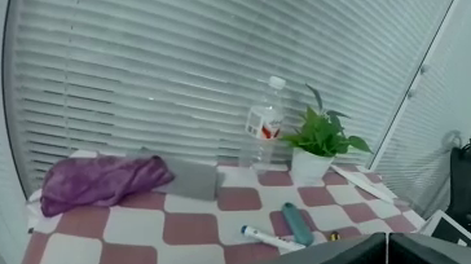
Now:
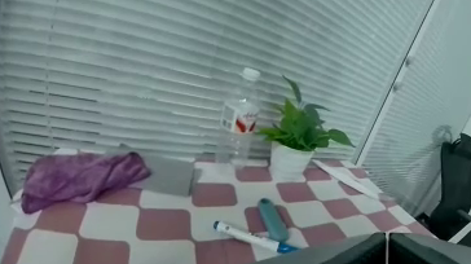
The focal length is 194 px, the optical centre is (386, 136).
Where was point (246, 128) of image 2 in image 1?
[271, 135]
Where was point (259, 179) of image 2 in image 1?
[281, 183]
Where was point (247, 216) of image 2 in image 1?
[273, 220]
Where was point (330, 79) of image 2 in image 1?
[349, 86]
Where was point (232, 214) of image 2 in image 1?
[258, 218]
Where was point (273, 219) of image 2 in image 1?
[298, 223]
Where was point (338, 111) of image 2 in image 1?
[355, 118]
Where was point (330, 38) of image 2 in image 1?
[350, 46]
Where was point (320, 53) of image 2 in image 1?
[340, 61]
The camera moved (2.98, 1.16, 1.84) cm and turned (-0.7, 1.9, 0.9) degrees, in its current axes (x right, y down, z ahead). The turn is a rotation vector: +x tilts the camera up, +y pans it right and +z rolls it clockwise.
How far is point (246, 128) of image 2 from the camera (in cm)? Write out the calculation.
In image 1: (271, 135)
Lens distortion: too large to triangulate
Estimated depth ≈ 34.1 cm
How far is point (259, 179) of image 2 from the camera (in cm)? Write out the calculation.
In image 1: (281, 183)
Lens distortion: too large to triangulate
Estimated depth ≈ 40.0 cm
